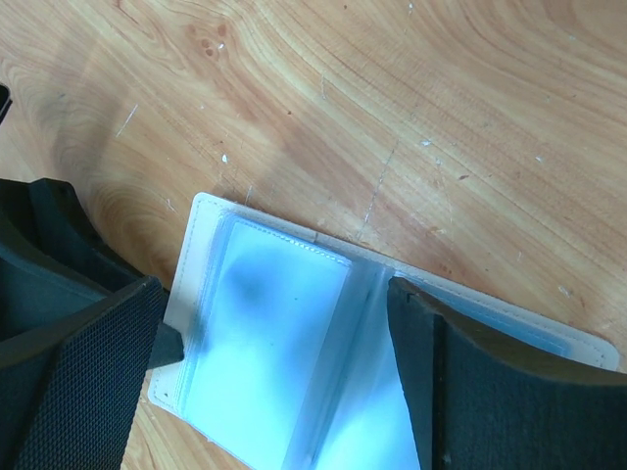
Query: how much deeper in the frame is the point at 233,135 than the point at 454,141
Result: ~4.2 centimeters
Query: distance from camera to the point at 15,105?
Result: ~26.9 centimeters
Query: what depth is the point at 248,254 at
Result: ~16.6 centimeters
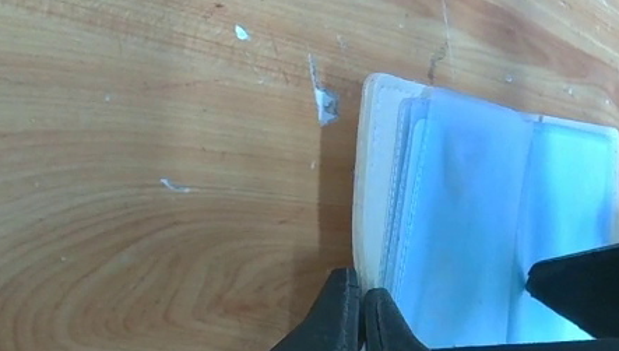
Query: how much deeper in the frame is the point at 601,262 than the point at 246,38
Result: ~3.0 centimeters
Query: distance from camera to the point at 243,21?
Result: ~14.9 centimeters
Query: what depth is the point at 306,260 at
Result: ~15.9 centimeters
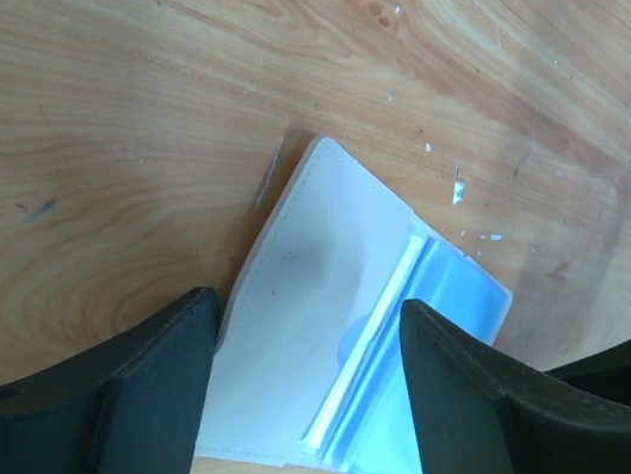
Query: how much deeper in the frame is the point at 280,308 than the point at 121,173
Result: ~3.4 centimeters
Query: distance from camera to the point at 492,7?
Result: ~19.8 centimeters
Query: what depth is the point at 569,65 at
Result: ~24.4 centimeters
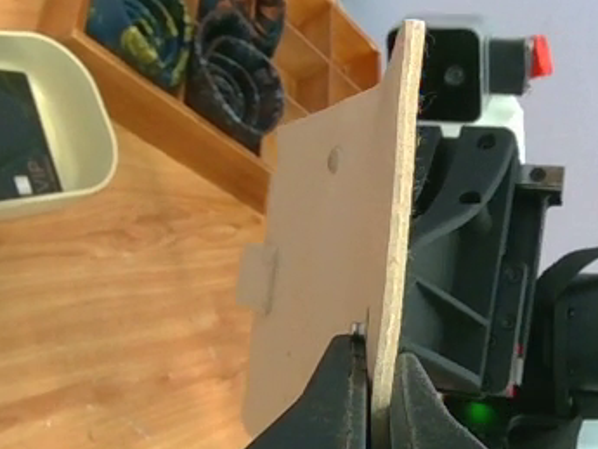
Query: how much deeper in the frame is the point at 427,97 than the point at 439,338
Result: ~7.7 centimeters
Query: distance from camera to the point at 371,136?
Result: ~15.5 centimeters
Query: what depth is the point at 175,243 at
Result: ~57.1 centimeters
